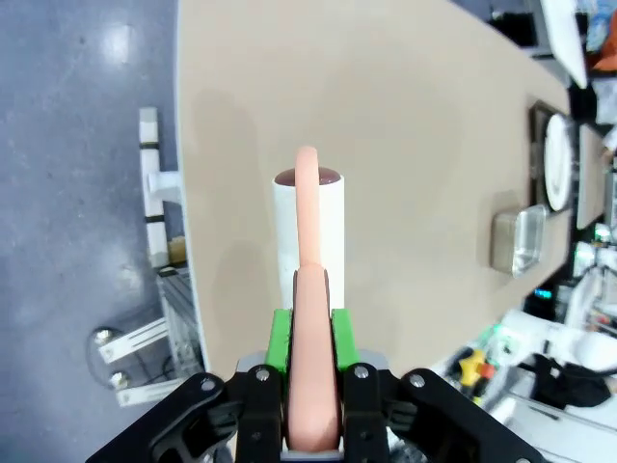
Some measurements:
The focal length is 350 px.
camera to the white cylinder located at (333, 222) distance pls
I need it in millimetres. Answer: 191 millimetres.
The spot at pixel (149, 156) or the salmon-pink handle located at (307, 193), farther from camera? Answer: The spot at pixel (149, 156).
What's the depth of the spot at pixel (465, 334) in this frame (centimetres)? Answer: 57.6 centimetres.
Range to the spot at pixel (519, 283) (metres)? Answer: 0.703 metres.
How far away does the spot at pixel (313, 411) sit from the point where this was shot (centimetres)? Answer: 9.6 centimetres.
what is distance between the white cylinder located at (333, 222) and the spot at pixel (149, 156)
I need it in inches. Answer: 35.9 inches.
